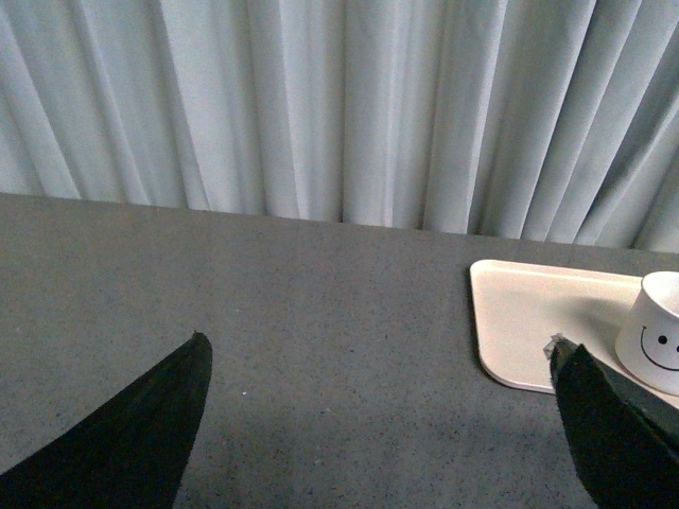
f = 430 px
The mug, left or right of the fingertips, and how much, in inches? 11.2 to the right
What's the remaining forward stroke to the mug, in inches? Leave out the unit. 9.0
